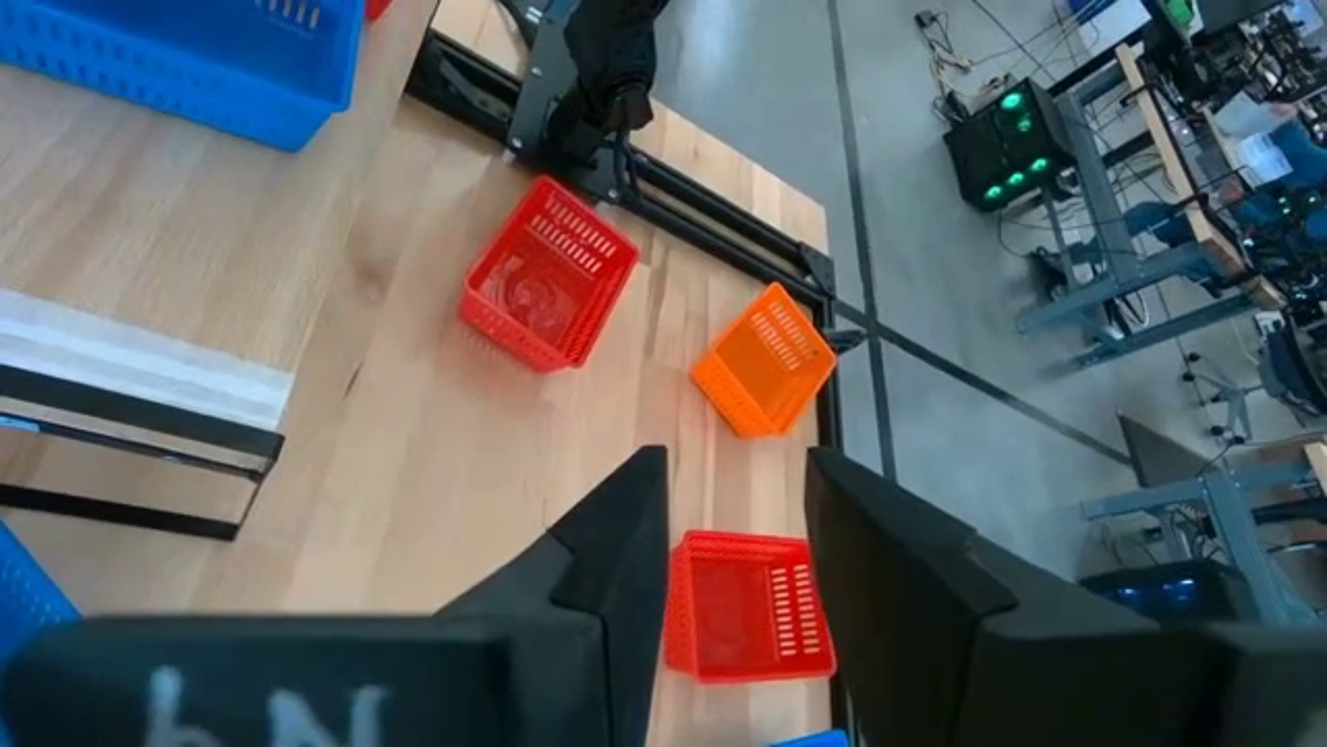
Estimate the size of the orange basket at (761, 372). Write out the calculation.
Physical span ≈ 11.9 cm
Edge pixels: (727, 329), (807, 405)
Span in the image = √((807 − 727)² + (405 − 329)²) = 110 px
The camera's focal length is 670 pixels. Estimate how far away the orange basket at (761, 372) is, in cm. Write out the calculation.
Depth = focal length × physical span ÷ span in the image = 670 × 11.9 ÷ 110 = 72.5 cm
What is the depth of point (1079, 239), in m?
3.307
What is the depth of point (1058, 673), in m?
0.045
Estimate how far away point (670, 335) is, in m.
0.682
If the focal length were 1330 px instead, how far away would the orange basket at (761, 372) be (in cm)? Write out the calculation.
Depth = focal length × physical span ÷ span in the image = 1330 × 11.9 ÷ 110 = 143.9 cm
